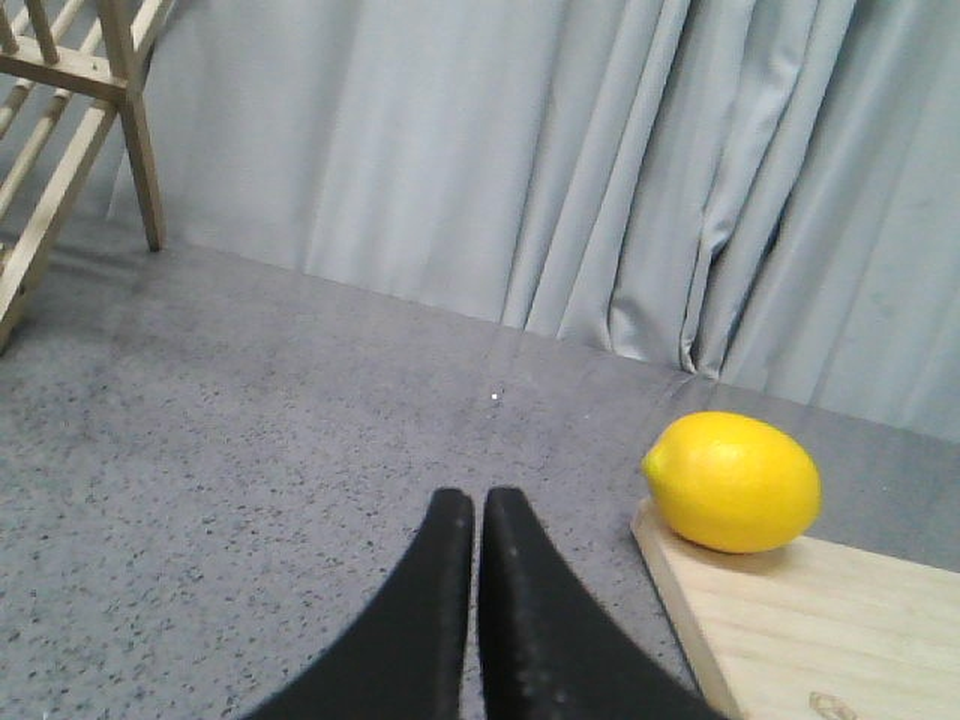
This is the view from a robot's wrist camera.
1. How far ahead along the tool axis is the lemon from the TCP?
About 7 inches
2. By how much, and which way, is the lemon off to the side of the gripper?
Right: 5 inches
